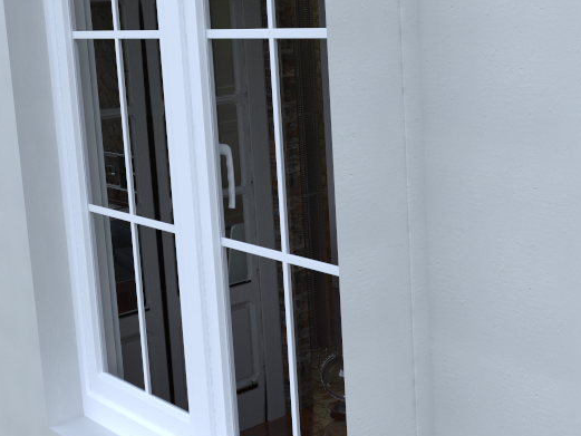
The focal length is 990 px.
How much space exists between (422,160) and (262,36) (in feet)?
1.70

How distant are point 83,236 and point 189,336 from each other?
2.04 ft

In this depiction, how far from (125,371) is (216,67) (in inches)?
55.2

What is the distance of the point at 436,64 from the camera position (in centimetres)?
206

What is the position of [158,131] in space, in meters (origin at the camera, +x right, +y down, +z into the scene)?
(-0.57, -0.38, 4.32)

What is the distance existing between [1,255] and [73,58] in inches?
50.7

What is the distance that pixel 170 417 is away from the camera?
9.82 ft

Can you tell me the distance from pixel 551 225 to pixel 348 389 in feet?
1.80

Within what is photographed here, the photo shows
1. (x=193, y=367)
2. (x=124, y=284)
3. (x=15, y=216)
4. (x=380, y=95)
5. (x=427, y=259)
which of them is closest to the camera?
(x=380, y=95)

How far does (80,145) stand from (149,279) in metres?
1.32

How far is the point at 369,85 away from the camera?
6.60ft

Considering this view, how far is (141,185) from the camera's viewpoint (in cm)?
431

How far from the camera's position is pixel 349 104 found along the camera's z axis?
6.51 feet

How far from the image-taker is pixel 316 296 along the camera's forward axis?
496cm

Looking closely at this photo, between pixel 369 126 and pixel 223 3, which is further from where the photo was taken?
pixel 223 3

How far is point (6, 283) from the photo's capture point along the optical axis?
13.5 feet

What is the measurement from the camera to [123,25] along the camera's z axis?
4.16 meters

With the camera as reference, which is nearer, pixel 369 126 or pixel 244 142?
pixel 369 126

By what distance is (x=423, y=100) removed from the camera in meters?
2.11

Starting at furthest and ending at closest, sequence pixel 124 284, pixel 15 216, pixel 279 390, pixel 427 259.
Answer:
pixel 279 390
pixel 124 284
pixel 15 216
pixel 427 259

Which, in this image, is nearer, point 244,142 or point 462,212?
point 462,212

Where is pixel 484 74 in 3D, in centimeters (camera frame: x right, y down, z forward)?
(39, -29, 197)

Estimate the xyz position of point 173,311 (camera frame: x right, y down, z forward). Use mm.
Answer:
(-519, 416, 4498)
